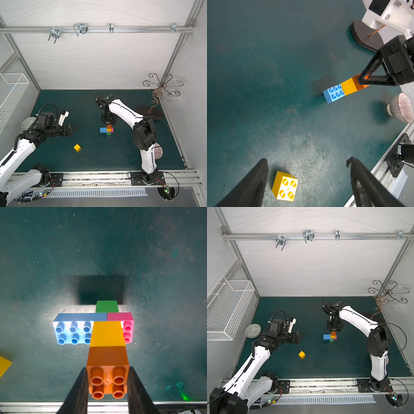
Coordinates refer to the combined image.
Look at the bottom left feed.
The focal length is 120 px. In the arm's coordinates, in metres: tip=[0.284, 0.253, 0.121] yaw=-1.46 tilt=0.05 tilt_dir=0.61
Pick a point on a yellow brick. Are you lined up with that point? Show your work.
Yellow brick: pixel (107, 333)
Going straight down, the gripper lands at: (104, 375)
Error right in the picture ≈ 0.002 m
Error up in the picture ≈ 0.018 m
Picture right, in the arm's axes = (cos(yaw), sin(yaw)) = (cos(-1.46), sin(-1.46)) = (0.111, -0.994)
Picture up, in the arm's axes = (-sin(yaw), cos(yaw)) = (0.994, 0.111)
Move = error right × picture right + error up × picture up = 0.002 × (0.111, -0.994) + 0.018 × (0.994, 0.111) = (0.018, 0.000) m
Target = tip + move = (0.284, 0.253) + (0.018, 0.000) = (0.302, 0.253) m
Length of the move = √(0.018² + 0.000²) = 0.018 m
Lined up (within 0.02 m)? 0.018 < 0.02, so yes
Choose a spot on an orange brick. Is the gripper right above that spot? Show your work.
Orange brick: pixel (107, 368)
Going straight down, the gripper lands at: (104, 375)
Error right in the picture ≈ 0.003 m
Error up in the picture ≈ 0.015 m
Picture right, in the arm's axes = (cos(yaw), sin(yaw)) = (cos(-1.46), sin(-1.46)) = (0.111, -0.994)
Picture up, in the arm's axes = (-sin(yaw), cos(yaw)) = (0.994, 0.111)
Move = error right × picture right + error up × picture up = 0.003 × (0.111, -0.994) + 0.015 × (0.994, 0.111) = (0.015, -0.001) m
Target = tip + move = (0.284, 0.253) + (0.015, -0.001) = (0.299, 0.252) m
Length of the move = √(0.015² + (-0.001)²) = 0.015 m
Lined up (within 0.02 m)? 0.015 < 0.02, so yes
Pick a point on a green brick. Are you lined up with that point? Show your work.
Green brick: pixel (106, 306)
Going straight down, the gripper lands at: (104, 375)
Error right in the picture ≈ 0.001 m
Error up in the picture ≈ 0.020 m
Picture right, in the arm's axes = (cos(yaw), sin(yaw)) = (cos(-1.46), sin(-1.46)) = (0.111, -0.994)
Picture up, in the arm's axes = (-sin(yaw), cos(yaw)) = (0.994, 0.111)
Move = error right × picture right + error up × picture up = 0.001 × (0.111, -0.994) + 0.020 × (0.994, 0.111) = (0.020, 0.001) m
Target = tip + move = (0.284, 0.253) + (0.020, 0.001) = (0.304, 0.254) m
Length of the move = √(0.020² + 0.001²) = 0.02002 m
Lined up (within 0.02 m)? 0.02002 ≥ 0.02, so no
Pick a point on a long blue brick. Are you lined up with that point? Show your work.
Long blue brick: pixel (73, 330)
Going straight down, the gripper lands at: (104, 375)
Error right in the picture ≈ -0.039 m
Error up in the picture ≈ 0.006 m
Picture right, in the arm's axes = (cos(yaw), sin(yaw)) = (cos(-1.46), sin(-1.46)) = (0.111, -0.994)
Picture up, in the arm's axes = (-sin(yaw), cos(yaw)) = (0.994, 0.111)
Move = error right × picture right + error up × picture up = -0.039 × (0.111, -0.994) + 0.006 × (0.994, 0.111) = (0.002, 0.039) m
Target = tip + move = (0.284, 0.253) + (0.002, 0.039) = (0.286, 0.292) m
Length of the move = √(0.002² + 0.039²) = 0.039 m
Lined up (within 0.02 m)? 0.039 ≥ 0.02, so no
